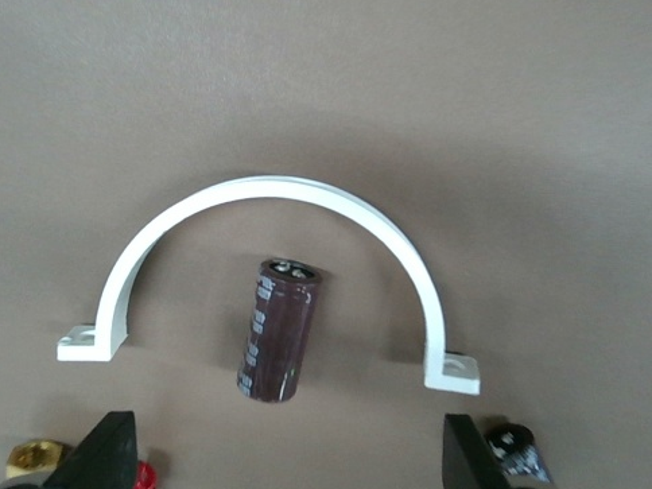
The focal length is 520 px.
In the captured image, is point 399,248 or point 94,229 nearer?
point 399,248

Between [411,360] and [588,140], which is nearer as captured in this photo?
[588,140]

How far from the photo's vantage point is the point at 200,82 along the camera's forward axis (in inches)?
9.13

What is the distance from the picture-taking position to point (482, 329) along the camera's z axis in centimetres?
26.1

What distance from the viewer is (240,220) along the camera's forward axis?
0.248 meters

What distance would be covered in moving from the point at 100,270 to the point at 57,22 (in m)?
0.114

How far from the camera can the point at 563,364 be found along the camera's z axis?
0.870 feet

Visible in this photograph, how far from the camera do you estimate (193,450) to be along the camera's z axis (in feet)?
0.917

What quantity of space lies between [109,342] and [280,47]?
154mm

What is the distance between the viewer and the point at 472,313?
0.259 meters

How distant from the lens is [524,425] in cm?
27.4

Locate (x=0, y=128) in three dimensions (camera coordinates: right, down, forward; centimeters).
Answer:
(-15.0, -5.3, 23.7)

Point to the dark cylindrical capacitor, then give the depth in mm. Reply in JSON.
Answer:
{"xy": [279, 328], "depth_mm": 233}

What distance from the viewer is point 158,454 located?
0.280 meters

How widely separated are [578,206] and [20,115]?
0.262 metres

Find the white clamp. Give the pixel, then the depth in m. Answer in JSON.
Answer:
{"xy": [284, 187], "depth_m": 0.225}

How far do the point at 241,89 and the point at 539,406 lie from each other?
0.217m

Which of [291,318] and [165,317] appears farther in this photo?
[165,317]

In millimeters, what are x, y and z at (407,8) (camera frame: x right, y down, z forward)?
(35, -101, 224)
